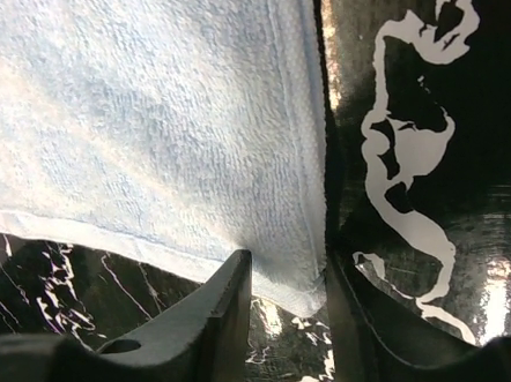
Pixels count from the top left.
Question: How far should you strafe to line up with the towel at pixel x=116, y=72? A rough figure will do.
Answer: 5 cm left

Question: Distance of the towel at pixel x=116, y=72 from the lens? A rough figure will do.
Answer: roughly 13 cm

